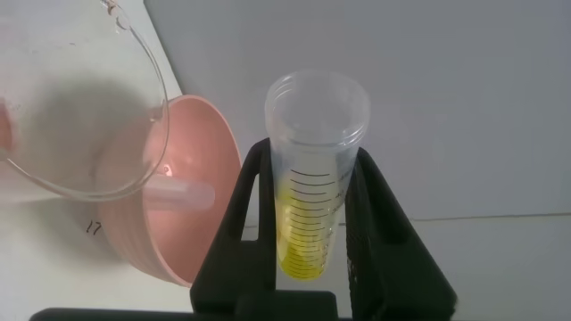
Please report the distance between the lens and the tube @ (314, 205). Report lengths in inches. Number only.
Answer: 4.5
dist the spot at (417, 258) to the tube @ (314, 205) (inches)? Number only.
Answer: 1.9
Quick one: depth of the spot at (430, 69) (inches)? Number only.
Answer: 11.4
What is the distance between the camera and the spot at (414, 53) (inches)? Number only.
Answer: 11.1
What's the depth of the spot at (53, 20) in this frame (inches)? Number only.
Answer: 7.7
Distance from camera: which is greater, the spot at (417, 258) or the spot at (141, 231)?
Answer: spot at (141, 231)
